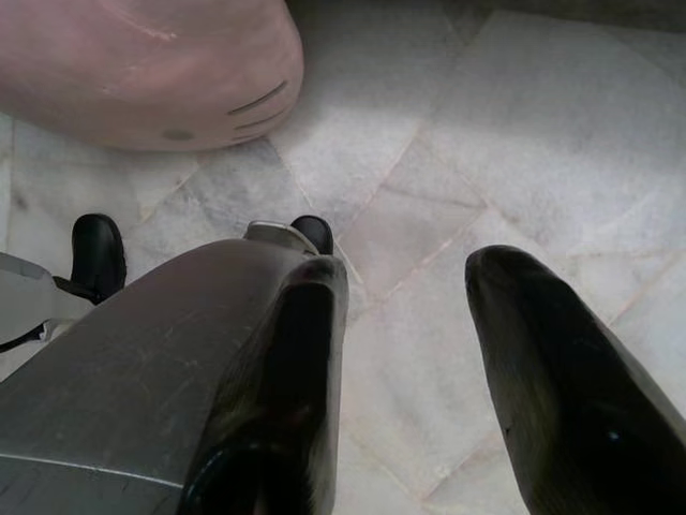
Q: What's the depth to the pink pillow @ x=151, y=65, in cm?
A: 33.5cm
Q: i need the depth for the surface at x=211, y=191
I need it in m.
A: 0.606m
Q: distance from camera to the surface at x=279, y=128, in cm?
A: 58.9cm
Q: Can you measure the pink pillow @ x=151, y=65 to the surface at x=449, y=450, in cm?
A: 61.8cm
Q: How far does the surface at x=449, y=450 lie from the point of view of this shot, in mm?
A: 639mm
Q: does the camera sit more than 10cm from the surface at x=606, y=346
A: No
